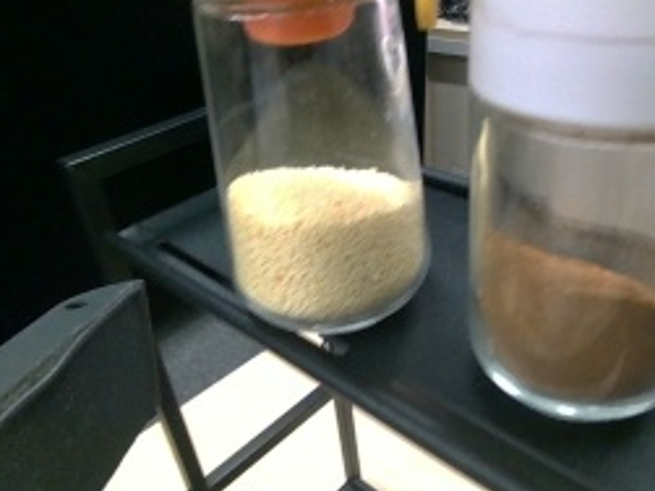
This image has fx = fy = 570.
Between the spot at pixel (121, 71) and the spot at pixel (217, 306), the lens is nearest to the spot at pixel (217, 306).
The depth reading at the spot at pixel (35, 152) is 117 centimetres.
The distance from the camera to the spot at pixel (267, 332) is 19 centimetres.
